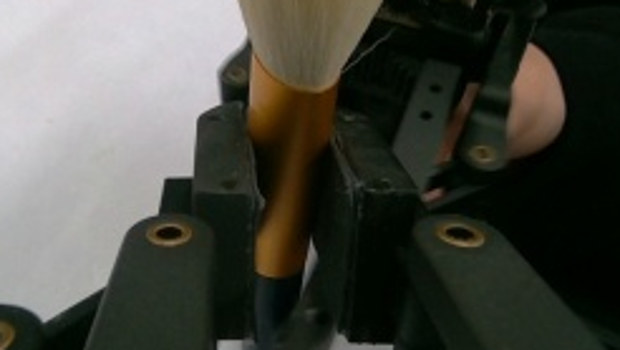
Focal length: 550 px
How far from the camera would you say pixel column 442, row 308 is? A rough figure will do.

About 7 cm

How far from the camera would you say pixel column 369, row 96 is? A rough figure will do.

About 17 cm

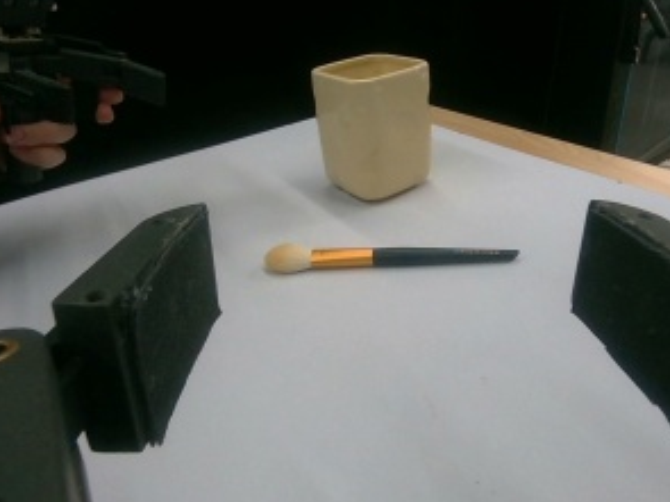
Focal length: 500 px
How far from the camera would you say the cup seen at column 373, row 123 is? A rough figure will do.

About 40 cm

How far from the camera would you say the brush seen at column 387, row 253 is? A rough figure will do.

About 36 cm

